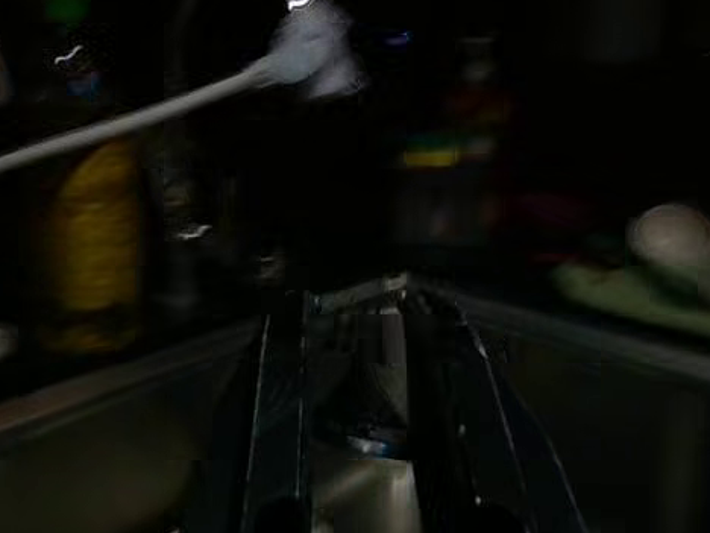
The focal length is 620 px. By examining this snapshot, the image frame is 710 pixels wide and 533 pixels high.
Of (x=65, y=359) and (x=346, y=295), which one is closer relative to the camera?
(x=65, y=359)

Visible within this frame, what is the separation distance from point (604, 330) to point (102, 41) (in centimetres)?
48.8

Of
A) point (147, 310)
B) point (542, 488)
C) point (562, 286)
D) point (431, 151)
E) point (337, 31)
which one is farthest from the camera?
point (431, 151)

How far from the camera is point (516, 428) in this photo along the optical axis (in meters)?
0.076

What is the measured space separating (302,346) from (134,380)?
0.418 metres

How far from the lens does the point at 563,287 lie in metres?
0.631

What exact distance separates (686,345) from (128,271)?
469 millimetres

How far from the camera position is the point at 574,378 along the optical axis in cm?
58.4

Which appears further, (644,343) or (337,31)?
(644,343)

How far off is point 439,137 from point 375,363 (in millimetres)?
706

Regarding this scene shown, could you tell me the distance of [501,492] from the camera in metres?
0.070

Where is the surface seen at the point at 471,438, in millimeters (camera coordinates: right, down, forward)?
(13, 20, 74)

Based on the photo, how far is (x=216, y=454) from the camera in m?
0.072

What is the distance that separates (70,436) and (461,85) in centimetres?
63.3

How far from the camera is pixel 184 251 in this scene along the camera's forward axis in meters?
0.535

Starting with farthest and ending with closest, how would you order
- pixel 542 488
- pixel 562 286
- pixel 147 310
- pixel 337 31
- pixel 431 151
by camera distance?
pixel 431 151 > pixel 562 286 > pixel 147 310 > pixel 337 31 > pixel 542 488

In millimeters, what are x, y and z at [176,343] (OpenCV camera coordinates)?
(-146, 63, 505)

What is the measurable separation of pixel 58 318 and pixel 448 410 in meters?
0.446

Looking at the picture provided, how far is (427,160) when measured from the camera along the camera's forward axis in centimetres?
76.7

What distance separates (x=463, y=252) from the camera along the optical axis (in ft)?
2.549

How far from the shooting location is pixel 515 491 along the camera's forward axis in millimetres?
70

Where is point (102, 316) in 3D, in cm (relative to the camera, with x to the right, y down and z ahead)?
(-19.4, 3.8, 46.7)
